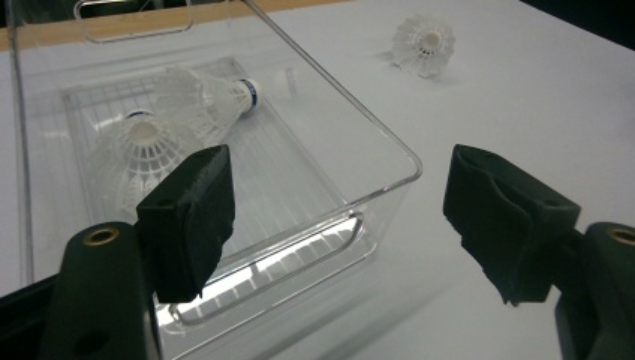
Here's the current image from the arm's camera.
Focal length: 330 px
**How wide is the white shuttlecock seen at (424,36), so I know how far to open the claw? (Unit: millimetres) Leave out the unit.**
65

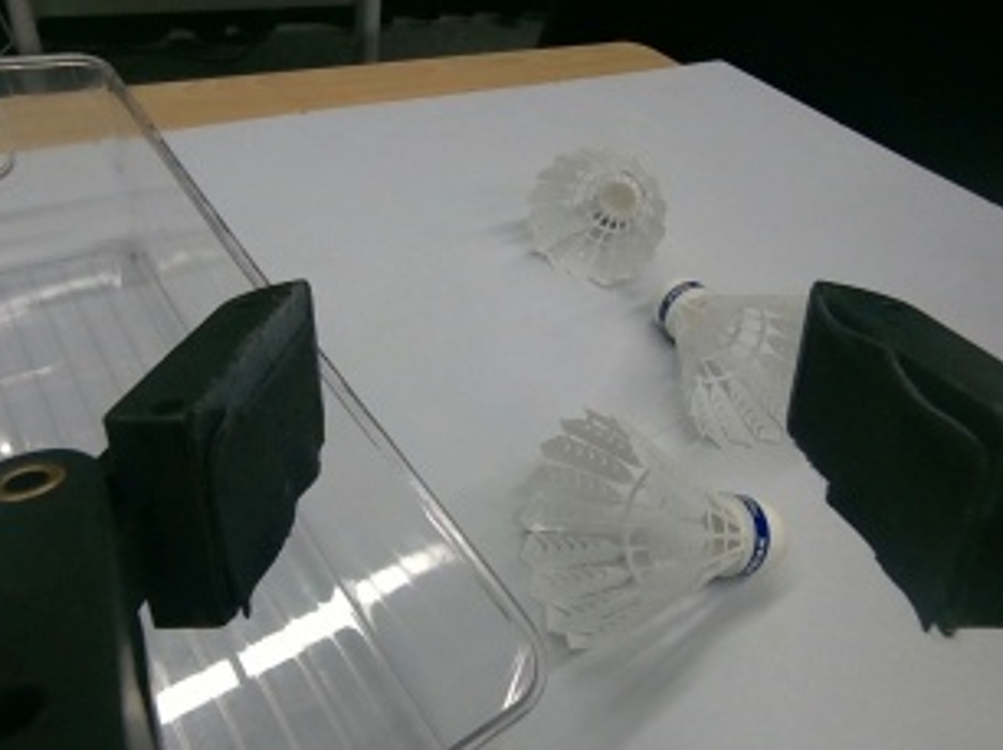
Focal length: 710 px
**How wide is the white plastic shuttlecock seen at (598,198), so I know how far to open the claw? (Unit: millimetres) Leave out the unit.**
63

